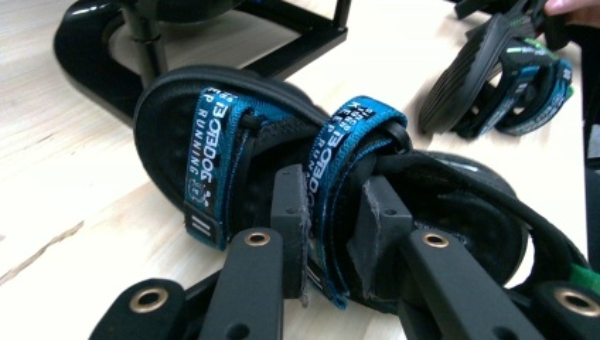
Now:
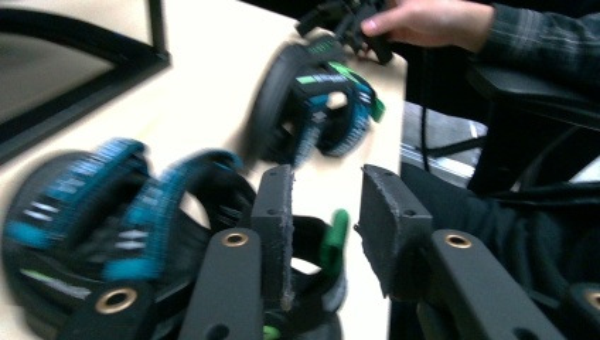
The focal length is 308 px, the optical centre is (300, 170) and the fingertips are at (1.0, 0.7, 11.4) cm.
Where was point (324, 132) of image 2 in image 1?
[512, 108]
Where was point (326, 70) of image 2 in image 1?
[526, 44]
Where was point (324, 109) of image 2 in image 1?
[529, 82]
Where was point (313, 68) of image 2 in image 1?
[516, 40]
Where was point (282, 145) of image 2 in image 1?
[469, 115]
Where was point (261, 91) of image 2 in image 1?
[472, 55]
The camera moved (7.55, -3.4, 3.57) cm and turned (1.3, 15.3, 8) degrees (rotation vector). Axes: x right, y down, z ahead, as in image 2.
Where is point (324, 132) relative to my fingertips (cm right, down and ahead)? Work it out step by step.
Same point in image 1: (512, 108)
Lens distortion: small
With the camera's turn undone = (512, 108) rotated by (-1.3, -15.3, -8) degrees = (399, 103)
Disparity in x = 399 - 324 = 75 px
Pixels from centre = 399 - 300 = 99 px
Depth = (focal length * move right - pixels from centre * move ahead) / disparity = (308 * 7.55 - 99 * 3.57) / 75 = (2325.4 - 353.43) / 75 = 1971.97 / 75 = 26.3 cm
Right of the camera = (x - centre x) * depth / focal length = (324 - 300) * 26.3 / 308 = 2.0 cm
Down from the camera = (y - centre y) * depth / focal length = (132 - 170) * 26.3 / 308 = -3.2 cm
From the fingertips = (right, down, depth) - fingertips = (2.0, -3.2, 26.3) - (1.0, 0.7, 11.4) = (1.0, -3.9, 14.9) cm
Between the fingers? no
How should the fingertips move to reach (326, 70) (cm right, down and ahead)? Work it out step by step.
Same point in image 1: (526, 44)
Lens distortion: small
With the camera's turn undone = (526, 44) rotated by (-1.3, -15.3, -8) degrees = (401, 47)
Disparity in x = 401 - 326 = 75 px
Pixels from centre = 401 - 300 = 101 px
Depth = (focal length * move right - pixels from centre * move ahead) / disparity = (308 * 7.55 - 101 * 3.57) / 75 = (2325.4 - 360.57) / 75 = 1964.83 / 75 = 26.2 cm
Right of the camera = (x - centre x) * depth / focal length = (326 - 300) * 26.2 / 308 = 2.2 cm
Down from the camera = (y - centre y) * depth / focal length = (70 - 170) * 26.2 / 308 = -8.5 cm
From the fingertips = (right, down, depth) - fingertips = (2.2, -8.5, 26.2) - (1.0, 0.7, 11.4) = (1.2, -9.2, 14.8) cm
Between the fingers? no
